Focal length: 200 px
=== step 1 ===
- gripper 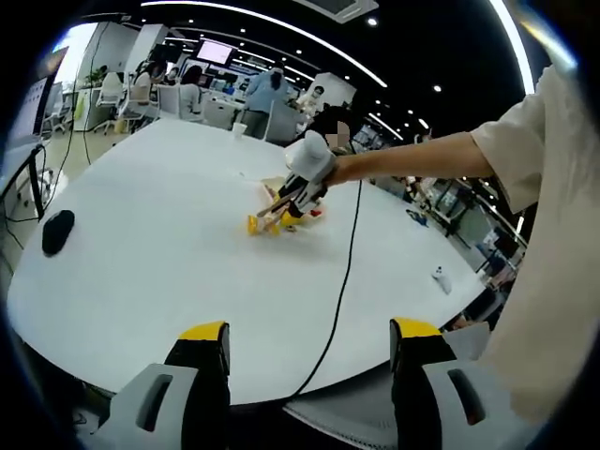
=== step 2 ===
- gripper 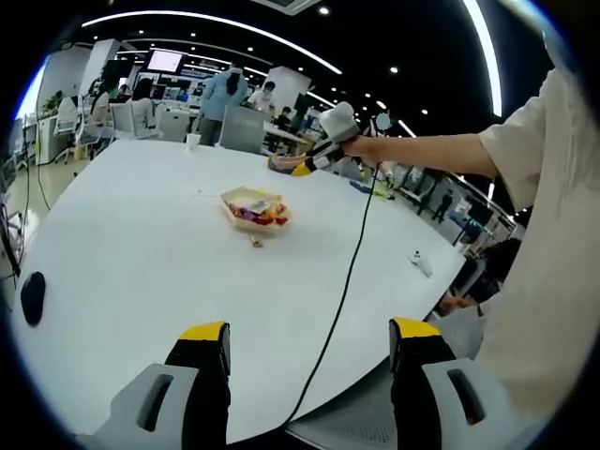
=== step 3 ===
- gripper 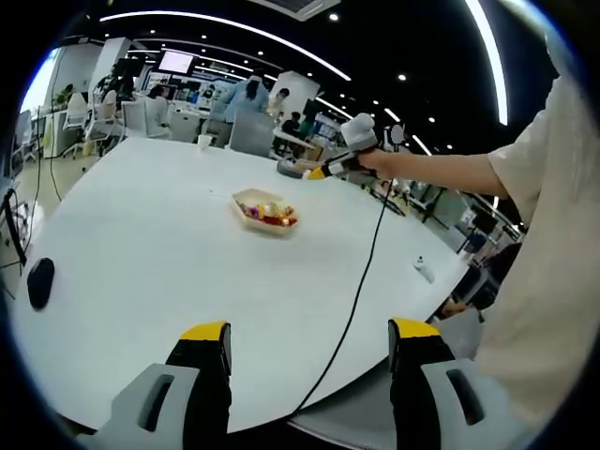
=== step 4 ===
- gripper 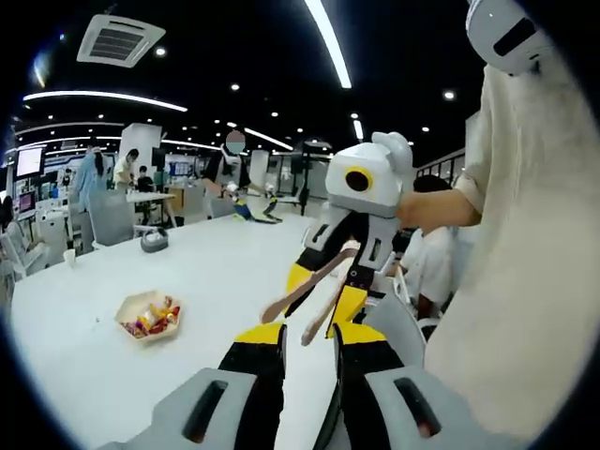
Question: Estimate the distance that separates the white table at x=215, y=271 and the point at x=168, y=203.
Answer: 125.8 inches.

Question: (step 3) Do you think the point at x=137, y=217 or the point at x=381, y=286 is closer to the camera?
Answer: The point at x=137, y=217.

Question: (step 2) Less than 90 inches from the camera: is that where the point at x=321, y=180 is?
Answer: Yep.

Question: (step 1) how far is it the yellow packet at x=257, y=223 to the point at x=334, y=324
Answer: 9.9 inches.

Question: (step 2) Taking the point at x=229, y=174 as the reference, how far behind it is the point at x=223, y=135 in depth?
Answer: 23.0 inches.

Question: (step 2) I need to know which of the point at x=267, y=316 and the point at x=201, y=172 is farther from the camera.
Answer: The point at x=201, y=172.

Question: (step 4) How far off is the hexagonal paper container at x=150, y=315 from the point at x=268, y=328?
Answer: 18.1 inches.

